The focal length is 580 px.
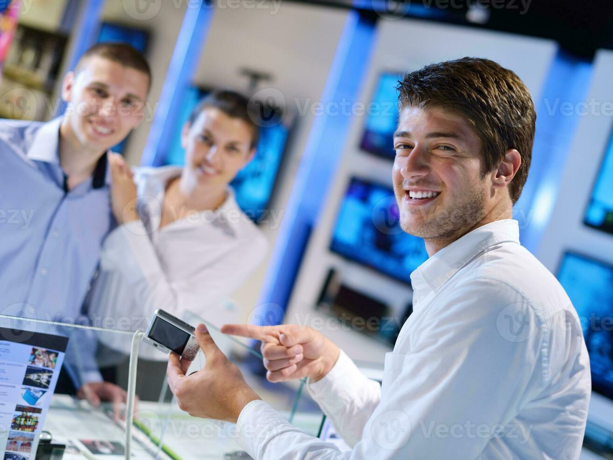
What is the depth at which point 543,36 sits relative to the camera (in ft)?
12.4

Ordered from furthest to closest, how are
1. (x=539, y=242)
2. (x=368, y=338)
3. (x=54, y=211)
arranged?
(x=368, y=338) > (x=539, y=242) > (x=54, y=211)

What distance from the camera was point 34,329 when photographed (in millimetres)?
1226

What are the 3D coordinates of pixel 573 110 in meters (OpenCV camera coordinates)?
(1.70, -0.76, 3.70)

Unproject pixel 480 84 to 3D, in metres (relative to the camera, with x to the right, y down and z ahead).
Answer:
(0.40, -0.34, 1.35)

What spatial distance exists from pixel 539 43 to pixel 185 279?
274 cm

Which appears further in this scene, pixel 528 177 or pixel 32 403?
pixel 528 177

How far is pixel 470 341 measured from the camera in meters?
1.02

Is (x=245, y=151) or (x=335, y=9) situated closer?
(x=245, y=151)

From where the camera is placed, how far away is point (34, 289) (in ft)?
9.22

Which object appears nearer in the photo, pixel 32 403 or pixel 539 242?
pixel 32 403

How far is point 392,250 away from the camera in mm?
4427

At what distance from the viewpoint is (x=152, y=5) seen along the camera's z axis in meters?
4.09

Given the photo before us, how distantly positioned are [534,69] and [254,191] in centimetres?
213

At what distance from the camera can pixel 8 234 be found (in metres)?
2.76

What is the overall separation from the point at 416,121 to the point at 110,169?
222 cm

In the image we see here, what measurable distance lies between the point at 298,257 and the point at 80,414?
11.5 feet

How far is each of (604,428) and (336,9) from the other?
3.55 metres

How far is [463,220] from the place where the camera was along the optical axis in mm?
1355

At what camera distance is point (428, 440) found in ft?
3.25

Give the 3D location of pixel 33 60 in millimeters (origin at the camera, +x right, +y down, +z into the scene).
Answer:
(-1882, -1167, 3959)

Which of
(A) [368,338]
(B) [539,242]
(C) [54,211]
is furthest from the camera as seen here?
(A) [368,338]

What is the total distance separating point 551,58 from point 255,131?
77.1 inches
